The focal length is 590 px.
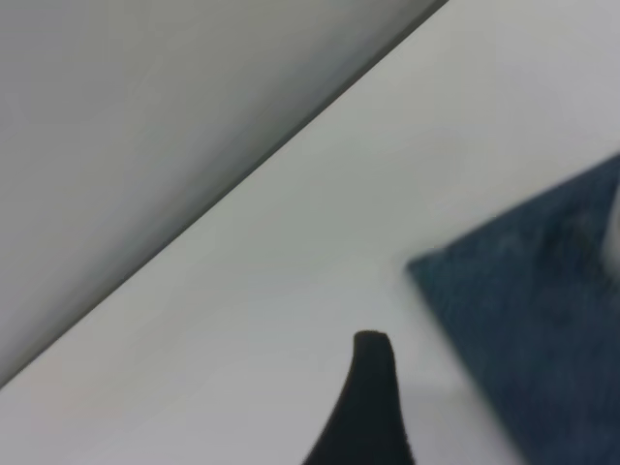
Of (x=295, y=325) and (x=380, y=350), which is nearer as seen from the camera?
(x=380, y=350)

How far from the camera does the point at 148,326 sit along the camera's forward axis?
57.7 cm

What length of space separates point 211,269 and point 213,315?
4.5 cm

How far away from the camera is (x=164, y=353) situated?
0.56 metres

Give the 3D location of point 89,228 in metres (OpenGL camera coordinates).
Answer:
(-0.223, 0.011, -0.587)

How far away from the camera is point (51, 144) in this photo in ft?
1.60

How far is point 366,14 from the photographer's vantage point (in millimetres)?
598

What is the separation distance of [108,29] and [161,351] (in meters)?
0.29

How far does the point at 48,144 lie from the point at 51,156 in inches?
0.55

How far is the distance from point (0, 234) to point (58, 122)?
0.414ft

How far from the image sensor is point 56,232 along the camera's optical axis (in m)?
0.56

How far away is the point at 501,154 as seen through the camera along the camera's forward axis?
496 mm

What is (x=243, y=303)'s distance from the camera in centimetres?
53.9

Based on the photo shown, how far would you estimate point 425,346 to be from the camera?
0.46m

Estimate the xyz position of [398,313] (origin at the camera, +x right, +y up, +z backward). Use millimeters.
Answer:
(66, -60, -478)

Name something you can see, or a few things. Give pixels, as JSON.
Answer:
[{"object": "pants", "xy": [542, 320]}]

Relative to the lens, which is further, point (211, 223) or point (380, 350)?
point (211, 223)
